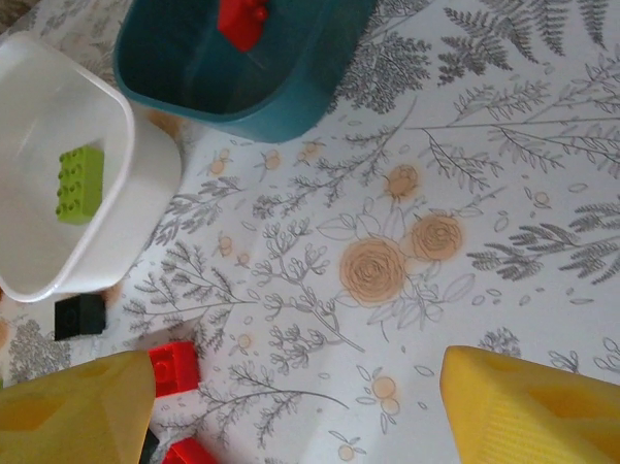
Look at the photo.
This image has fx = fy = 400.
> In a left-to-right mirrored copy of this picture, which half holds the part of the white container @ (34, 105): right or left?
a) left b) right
b)
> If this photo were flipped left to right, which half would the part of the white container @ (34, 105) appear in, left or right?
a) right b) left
a)
